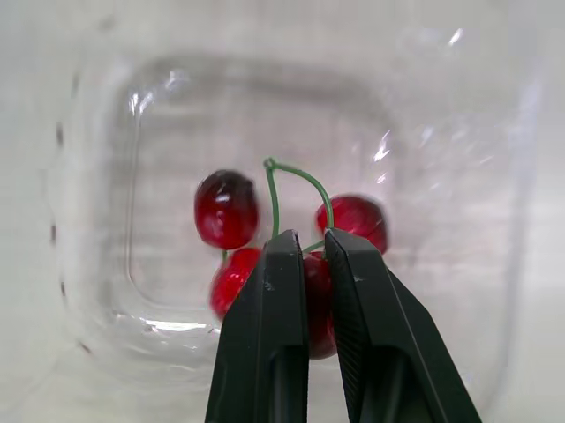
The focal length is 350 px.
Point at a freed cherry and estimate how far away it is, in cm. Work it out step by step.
Pixel: (234, 272)
Endpoints: (212, 308), (249, 248)
Span in the image = √((249 − 212)² + (308 − 248)²) = 70 px
Actual span ≈ 2.8 cm
Depth = focal length × actual span / span in the image = 350 × 2.8 / 70 = 14.0 cm
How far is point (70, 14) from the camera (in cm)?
14.4
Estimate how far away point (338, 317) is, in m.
0.077
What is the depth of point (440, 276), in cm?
16.8
